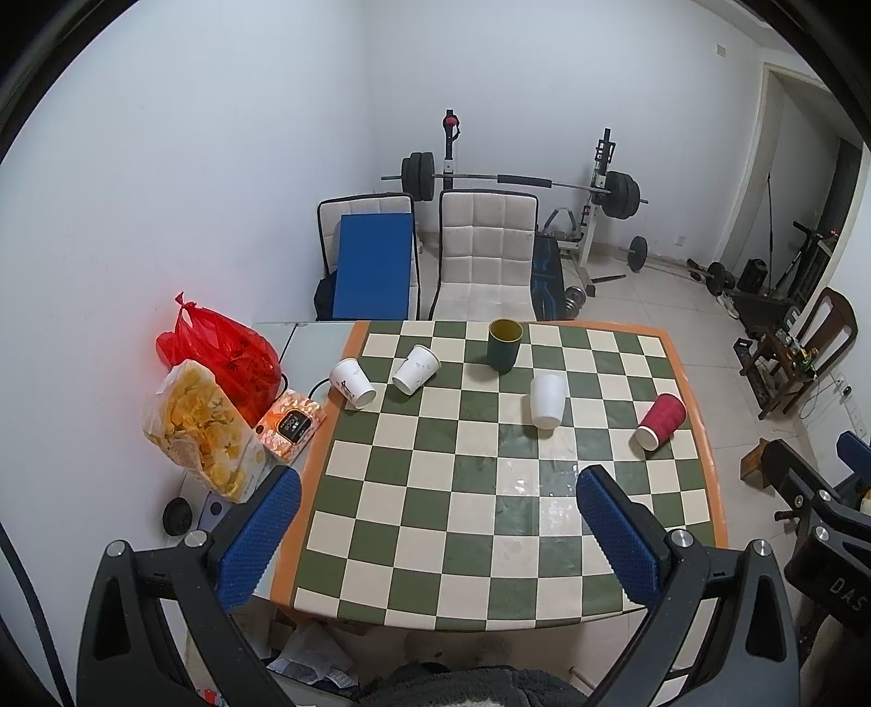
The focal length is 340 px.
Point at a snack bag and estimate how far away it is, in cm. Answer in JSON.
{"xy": [191, 421], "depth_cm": 38.4}
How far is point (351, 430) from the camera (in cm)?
64.8
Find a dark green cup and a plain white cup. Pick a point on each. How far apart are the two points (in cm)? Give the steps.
Dark green cup: at (503, 340), depth ≈ 65.9 cm
Plain white cup: at (422, 364), depth ≈ 68.1 cm
Offset across the image ≈ 17.1 cm
Depth offset = 68.1 - 65.9 = 2.2 cm
Straight-line distance = √(offset across the image² + depth offset²) = √(17.1² + 2.2²) = 17.2 cm
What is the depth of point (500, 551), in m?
0.491
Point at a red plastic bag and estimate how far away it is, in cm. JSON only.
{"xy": [243, 361], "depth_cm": 60.9}
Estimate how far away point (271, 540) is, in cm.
8.9
